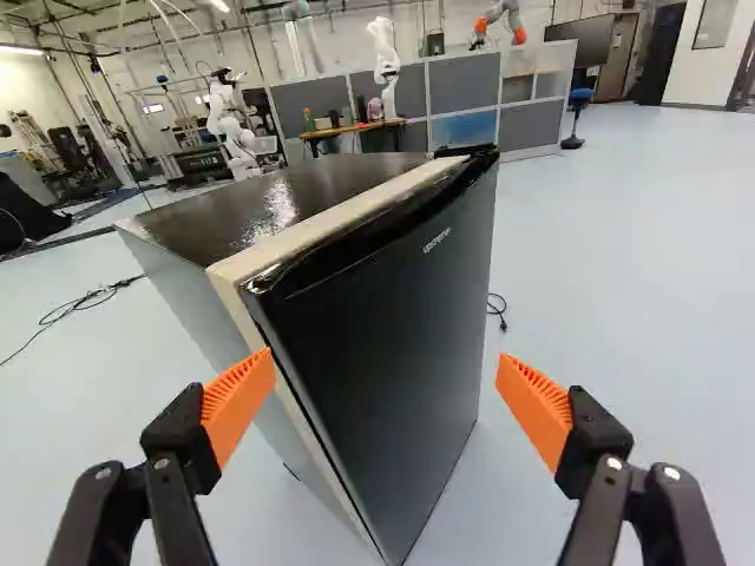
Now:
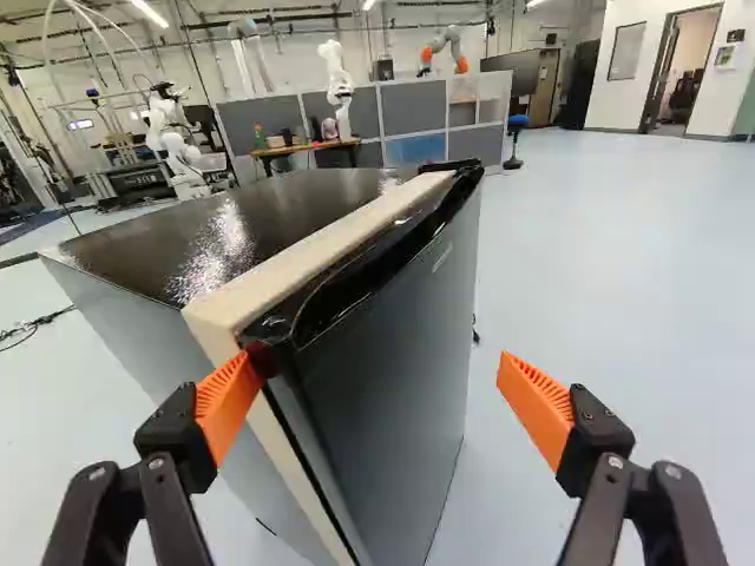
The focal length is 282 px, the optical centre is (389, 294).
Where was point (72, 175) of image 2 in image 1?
[146, 156]
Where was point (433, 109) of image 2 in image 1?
[485, 84]
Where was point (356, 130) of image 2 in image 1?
[402, 110]
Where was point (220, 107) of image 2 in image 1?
[273, 91]
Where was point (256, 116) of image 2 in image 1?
[306, 98]
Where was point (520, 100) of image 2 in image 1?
[588, 72]
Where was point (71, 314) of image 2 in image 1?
[144, 279]
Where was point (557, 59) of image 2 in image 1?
[634, 25]
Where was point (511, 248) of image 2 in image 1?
[556, 235]
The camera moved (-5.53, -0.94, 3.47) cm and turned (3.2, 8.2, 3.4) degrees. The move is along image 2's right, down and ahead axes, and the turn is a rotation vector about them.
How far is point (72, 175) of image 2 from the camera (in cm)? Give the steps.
Match in image 1: (146, 156)
Lens distortion: too large to triangulate
Depth ≈ 528.1 cm
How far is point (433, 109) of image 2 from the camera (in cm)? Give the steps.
Match in image 1: (485, 84)
Lens distortion: small
With the camera's turn undone = (485, 84) rotated by (-3.2, -8.2, -3.4) degrees = (428, 110)
Parallax in x = 428 - 433 = -5 px, too small to triangulate
Depth ≈ 343.3 cm
